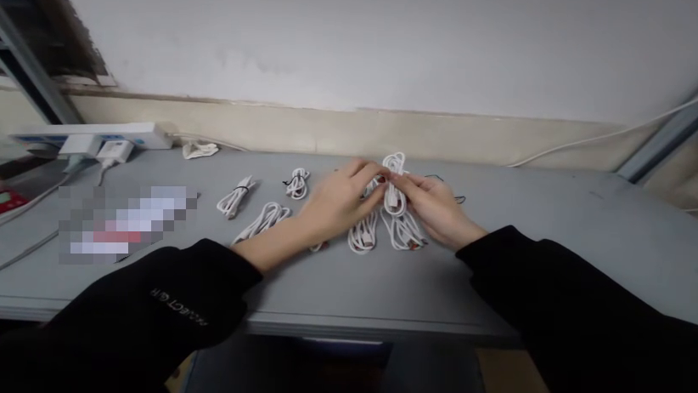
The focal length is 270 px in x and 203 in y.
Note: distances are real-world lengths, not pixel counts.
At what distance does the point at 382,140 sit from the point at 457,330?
406 millimetres

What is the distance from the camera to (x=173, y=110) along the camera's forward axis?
1.609ft

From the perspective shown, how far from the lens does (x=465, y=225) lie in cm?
28.2

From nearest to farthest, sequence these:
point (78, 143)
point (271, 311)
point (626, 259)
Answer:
point (271, 311)
point (626, 259)
point (78, 143)

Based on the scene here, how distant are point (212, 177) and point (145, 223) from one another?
0.14 metres

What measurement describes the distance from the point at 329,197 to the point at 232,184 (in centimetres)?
24.5

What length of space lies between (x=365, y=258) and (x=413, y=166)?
0.961 ft

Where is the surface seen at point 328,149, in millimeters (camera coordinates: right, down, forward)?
(-43, -131, 548)

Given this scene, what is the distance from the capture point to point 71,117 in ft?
1.59

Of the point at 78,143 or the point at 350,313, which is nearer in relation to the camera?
the point at 350,313

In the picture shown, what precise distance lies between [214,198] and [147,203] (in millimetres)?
83

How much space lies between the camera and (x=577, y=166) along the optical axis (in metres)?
0.57

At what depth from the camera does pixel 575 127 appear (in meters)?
0.49

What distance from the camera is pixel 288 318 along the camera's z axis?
0.26 meters

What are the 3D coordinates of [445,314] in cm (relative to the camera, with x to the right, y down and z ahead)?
(9.6, 15.3, 28.9)

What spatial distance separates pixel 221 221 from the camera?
0.36 m

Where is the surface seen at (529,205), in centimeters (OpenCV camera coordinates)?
(29.2, 1.6, 44.9)

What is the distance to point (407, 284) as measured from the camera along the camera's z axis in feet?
1.01

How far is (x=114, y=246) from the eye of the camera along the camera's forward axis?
1.071 feet

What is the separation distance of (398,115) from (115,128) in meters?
0.52

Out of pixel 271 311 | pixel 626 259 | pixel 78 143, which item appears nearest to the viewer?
pixel 271 311

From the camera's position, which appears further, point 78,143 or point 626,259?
point 78,143

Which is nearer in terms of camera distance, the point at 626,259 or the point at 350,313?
the point at 350,313
